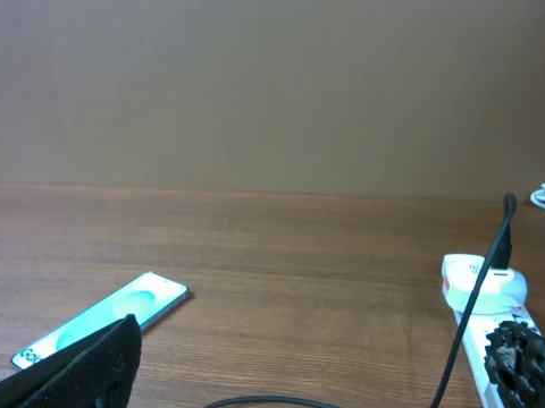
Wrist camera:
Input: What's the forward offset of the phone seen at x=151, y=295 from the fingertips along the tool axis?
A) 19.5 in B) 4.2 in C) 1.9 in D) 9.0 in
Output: D)
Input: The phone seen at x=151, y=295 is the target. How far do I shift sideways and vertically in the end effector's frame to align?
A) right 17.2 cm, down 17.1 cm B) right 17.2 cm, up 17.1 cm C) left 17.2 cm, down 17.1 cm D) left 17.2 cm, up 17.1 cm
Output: C)
